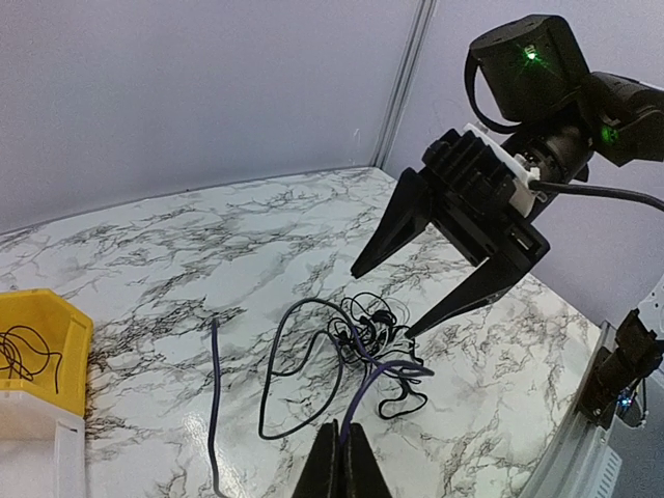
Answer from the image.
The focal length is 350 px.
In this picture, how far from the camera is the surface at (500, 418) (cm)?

I'd say 36.9 cm.

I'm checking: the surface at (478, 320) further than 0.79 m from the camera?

no

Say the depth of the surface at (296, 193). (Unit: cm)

Its depth is about 70.7 cm.

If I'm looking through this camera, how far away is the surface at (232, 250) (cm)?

Its depth is about 51.5 cm.

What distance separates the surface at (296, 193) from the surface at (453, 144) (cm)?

My estimate is 58.8 cm.

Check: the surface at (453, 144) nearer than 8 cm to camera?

no

